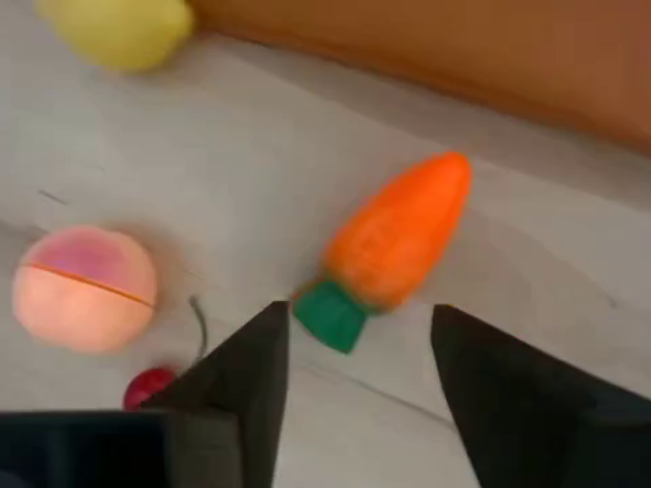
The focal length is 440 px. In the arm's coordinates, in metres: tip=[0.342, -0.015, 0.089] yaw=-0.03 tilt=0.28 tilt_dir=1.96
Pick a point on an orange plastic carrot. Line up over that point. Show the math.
Orange plastic carrot: pixel (393, 244)
Going straight down, the gripper lands at: (359, 279)
Gap right in the image ≈ 0.014 m
Gap up in the image ≈ 0.013 m
Image right, in the arm's axes = (cos(yaw), sin(yaw)) = (cos(-0.03), sin(-0.03)) = (1.000, -0.030)
Image up, in the arm's axes = (-sin(yaw), cos(yaw)) = (0.030, 1.000)
Move = gap right × image right + gap up × image up = 0.014 × (1.000, -0.030) + 0.013 × (0.030, 1.000) = (0.014, 0.013) m
Goal = tip + move = (0.342, -0.015) + (0.014, 0.013) = (0.356, -0.002) m
Length of the move = √(0.014² + 0.013²) = 0.019 m
Lined up already (within 0.02 m)? 0.019 < 0.02, so yes
